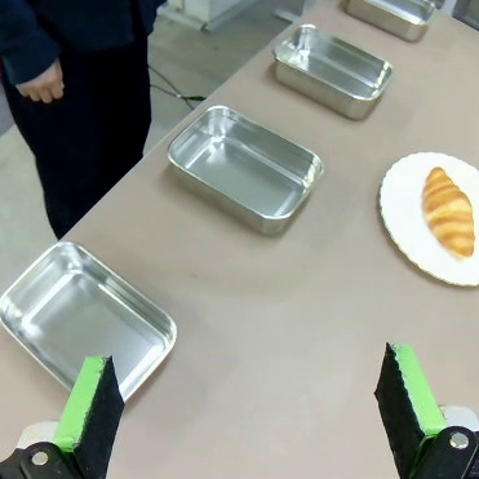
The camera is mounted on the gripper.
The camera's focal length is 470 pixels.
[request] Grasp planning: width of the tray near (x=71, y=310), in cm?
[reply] roughly 12.9 cm
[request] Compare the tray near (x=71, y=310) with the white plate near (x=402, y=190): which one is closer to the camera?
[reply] Pretty sure it's the tray.
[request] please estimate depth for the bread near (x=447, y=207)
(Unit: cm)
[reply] I'd say 59.0 cm.
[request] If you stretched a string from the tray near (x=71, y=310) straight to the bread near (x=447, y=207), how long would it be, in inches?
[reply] About 20.1 in apart.
